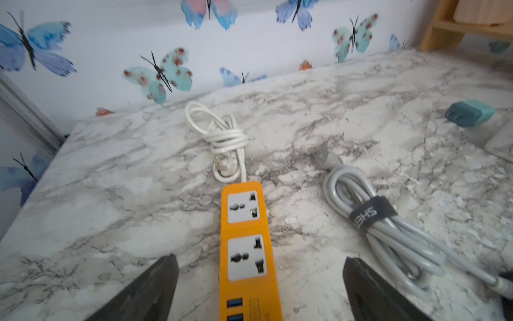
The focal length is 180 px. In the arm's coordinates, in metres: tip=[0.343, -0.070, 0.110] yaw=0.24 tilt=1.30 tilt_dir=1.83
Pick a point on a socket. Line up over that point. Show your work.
Socket: at (243, 202)
Spot straight below the gripper: (266, 301)
Error right in the picture ≈ -0.023 m
Error up in the picture ≈ 0.086 m
Picture right, in the arm's axes = (cos(yaw), sin(yaw)) = (cos(0.24), sin(0.24)) = (0.971, 0.238)
Picture up, in the arm's axes = (-sin(yaw), cos(yaw)) = (-0.238, 0.971)
Move = error right * picture right + error up * picture up = -0.023 * (0.971, 0.238) + 0.086 * (-0.238, 0.971) = (-0.043, 0.078) m
Target = tip + move = (0.343, -0.070) + (-0.043, 0.078) = (0.300, 0.008) m
Length of the move = sqrt((-0.043)^2 + 0.078^2) = 0.089 m
Lined up already (within 0.02 m)? 0.089 >= 0.02, so no
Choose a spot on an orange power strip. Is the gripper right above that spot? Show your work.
Orange power strip: at (248, 293)
Spot straight below the gripper: (266, 301)
Error right in the picture ≈ -0.014 m
Error up in the picture ≈ 0.006 m
Picture right, in the arm's axes = (cos(yaw), sin(yaw)) = (cos(0.24), sin(0.24)) = (0.971, 0.238)
Picture up, in the arm's axes = (-sin(yaw), cos(yaw)) = (-0.238, 0.971)
Move = error right * picture right + error up * picture up = -0.014 * (0.971, 0.238) + 0.006 * (-0.238, 0.971) = (-0.015, 0.002) m
Target = tip + move = (0.343, -0.070) + (-0.015, 0.002) = (0.328, -0.068) m
Length of the move = sqrt((-0.015)^2 + 0.002^2) = 0.015 m
Lined up (within 0.02 m)? 0.015 < 0.02, so yes
